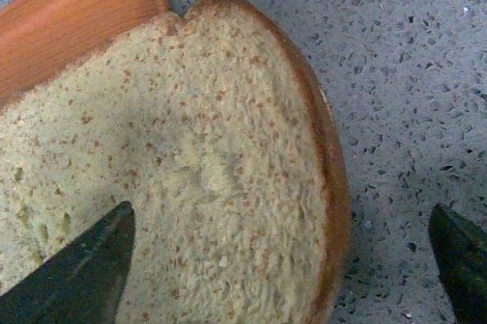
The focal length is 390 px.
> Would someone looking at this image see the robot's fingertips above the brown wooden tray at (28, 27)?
No.
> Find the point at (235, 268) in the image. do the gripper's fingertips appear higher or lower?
Higher.
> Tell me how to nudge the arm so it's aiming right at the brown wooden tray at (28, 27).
Left by 12.2 centimeters and up by 1.7 centimeters.
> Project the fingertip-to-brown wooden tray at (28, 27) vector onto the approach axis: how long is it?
11.8 centimeters.
